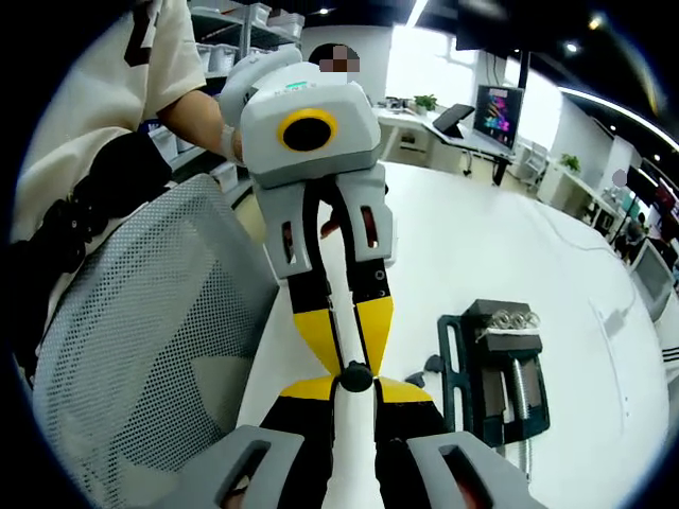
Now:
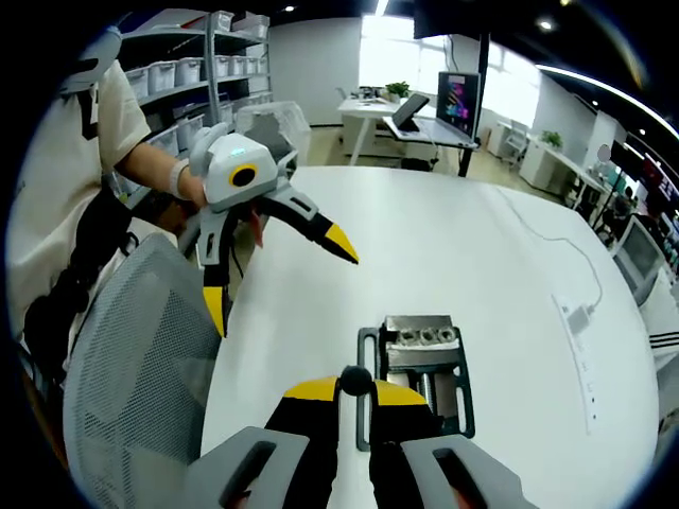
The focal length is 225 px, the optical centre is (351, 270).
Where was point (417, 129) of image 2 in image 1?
[461, 136]
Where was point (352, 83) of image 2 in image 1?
[379, 93]
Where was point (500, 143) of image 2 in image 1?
[519, 164]
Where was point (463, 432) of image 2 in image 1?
[542, 422]
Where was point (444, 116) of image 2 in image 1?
[482, 127]
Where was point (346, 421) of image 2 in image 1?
hidden
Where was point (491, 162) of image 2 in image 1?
[511, 182]
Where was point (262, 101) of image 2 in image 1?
hidden
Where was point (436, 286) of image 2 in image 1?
[501, 281]
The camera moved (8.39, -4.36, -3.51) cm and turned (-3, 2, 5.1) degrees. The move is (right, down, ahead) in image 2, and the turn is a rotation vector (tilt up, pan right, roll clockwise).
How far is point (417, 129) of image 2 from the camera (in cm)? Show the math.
Match in image 1: (461, 136)
Lens distortion: too large to triangulate
Depth by eye ≈ 60.6 cm
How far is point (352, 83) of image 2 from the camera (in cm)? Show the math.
Match in image 1: (379, 93)
Lens distortion: too large to triangulate
Depth by eye ≈ 300.6 cm
